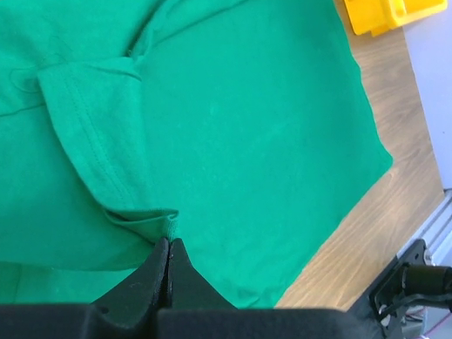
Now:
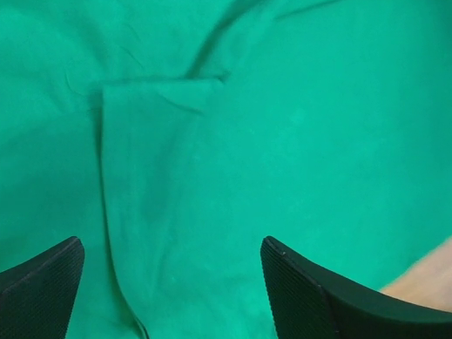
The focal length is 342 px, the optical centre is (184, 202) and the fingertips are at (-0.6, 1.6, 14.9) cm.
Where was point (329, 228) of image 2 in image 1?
[263, 197]
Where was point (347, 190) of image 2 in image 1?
[269, 164]
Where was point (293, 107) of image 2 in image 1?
[207, 102]
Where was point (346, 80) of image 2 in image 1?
[245, 76]
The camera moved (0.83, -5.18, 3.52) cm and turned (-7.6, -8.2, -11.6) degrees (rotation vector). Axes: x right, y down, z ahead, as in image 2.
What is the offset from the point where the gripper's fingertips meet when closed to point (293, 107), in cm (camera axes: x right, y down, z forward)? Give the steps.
Match in image 1: (207, 102)
Lens distortion: small
With the camera's turn undone = (207, 102) rotated by (7.6, 8.2, 11.6) degrees = (285, 60)
Parallax in y = 60 - 107 = -47 px
Pixels from centre = 60 - 202 = -142 px
Depth = (focal length · move down - pixels from centre · move ahead) / parallax = (342 · (-5.18) - (-142) · 3.52) / (-47) = (-1771.56 - (-499.84)) / (-47) = -1271.72 / (-47) = 27.1 cm
Right of the camera = (x - centre x) · depth / focal length = (293 - 184) · 27.1 / 342 = 8.6 cm
Down from the camera = (y - centre y) · depth / focal length = (107 - 202) · 27.1 / 342 = -7.5 cm
Offset = (right, down, depth) - fingertips = (8.6, -7.5, 27.1) - (-0.6, 1.6, 14.9) = (9.2, -9.1, 12.2) cm
If I closed now, would that point be between the fingertips? no
